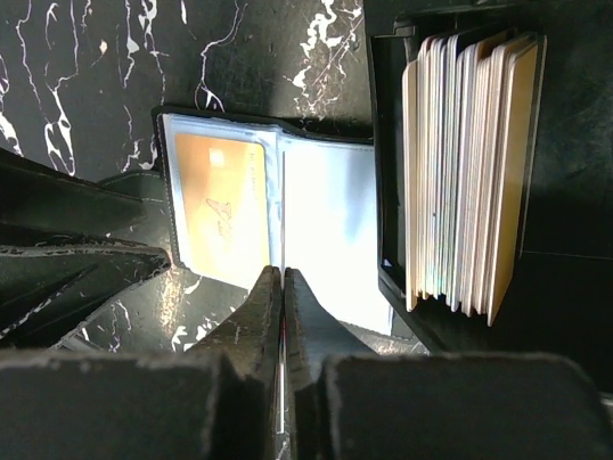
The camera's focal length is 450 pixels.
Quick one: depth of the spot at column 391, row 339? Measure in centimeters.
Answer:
Approx. 24.0 cm.
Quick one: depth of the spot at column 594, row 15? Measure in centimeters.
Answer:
Approx. 14.9 cm.
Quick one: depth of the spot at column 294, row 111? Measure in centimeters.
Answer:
Approx. 21.0 cm.
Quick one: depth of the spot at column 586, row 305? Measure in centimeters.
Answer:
Approx. 15.6 cm.
